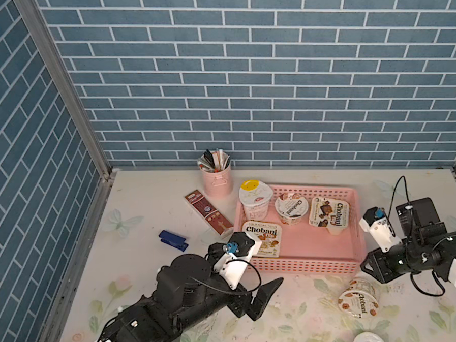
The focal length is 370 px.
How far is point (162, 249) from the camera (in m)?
1.040
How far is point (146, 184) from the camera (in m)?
1.200
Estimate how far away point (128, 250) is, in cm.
104.2
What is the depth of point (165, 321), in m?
0.538
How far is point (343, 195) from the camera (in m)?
1.084
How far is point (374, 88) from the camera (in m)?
1.041
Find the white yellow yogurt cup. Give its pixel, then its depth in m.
(256, 195), 1.026 m
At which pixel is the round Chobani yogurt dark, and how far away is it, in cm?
(290, 208), 105.9 cm
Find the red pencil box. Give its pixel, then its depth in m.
(212, 215), 1.093 m
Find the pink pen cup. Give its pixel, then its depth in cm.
(220, 184), 109.6 cm
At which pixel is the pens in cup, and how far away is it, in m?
(209, 161), 1.114 m
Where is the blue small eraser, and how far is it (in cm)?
(175, 240), 103.3 cm
